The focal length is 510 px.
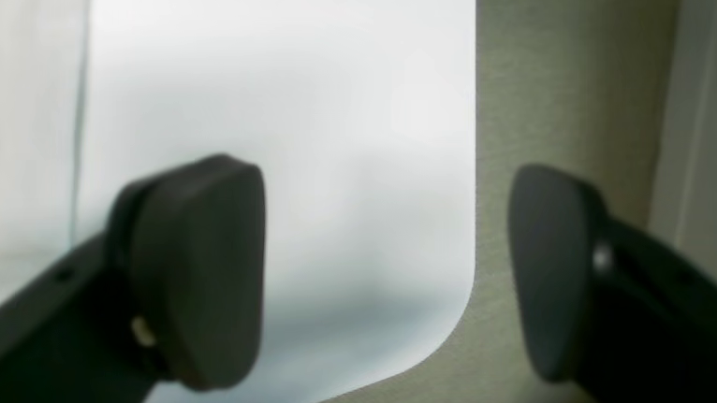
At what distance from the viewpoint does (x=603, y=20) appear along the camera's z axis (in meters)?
1.14

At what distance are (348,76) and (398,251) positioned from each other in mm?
79

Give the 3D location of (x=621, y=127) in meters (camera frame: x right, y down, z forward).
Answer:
(0.646, -0.180, 1.242)

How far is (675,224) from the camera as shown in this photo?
1.22m

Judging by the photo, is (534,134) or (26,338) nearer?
(26,338)

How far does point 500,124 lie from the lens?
1.11 metres

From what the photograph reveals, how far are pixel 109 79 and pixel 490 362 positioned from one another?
1.25 meters

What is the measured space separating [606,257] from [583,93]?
1.23m

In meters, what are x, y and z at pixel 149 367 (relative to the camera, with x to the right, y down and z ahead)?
(-0.034, 0.028, 0.084)

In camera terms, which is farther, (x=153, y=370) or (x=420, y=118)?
(x=420, y=118)

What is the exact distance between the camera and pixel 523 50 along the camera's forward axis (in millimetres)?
1080

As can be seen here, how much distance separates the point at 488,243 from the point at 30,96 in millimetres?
1098

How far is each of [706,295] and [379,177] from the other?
0.16 meters

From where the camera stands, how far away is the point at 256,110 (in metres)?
0.19

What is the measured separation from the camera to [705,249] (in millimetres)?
1154

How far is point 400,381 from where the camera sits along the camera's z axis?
1.17m

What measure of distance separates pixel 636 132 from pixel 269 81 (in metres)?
1.30

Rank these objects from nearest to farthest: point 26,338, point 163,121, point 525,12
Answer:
point 26,338 < point 163,121 < point 525,12

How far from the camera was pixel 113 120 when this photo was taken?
0.17 meters

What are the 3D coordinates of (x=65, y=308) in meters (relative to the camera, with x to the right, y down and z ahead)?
(-0.038, 0.014, 0.068)

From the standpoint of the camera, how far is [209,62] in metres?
0.18

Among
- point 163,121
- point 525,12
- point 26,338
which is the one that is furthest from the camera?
point 525,12
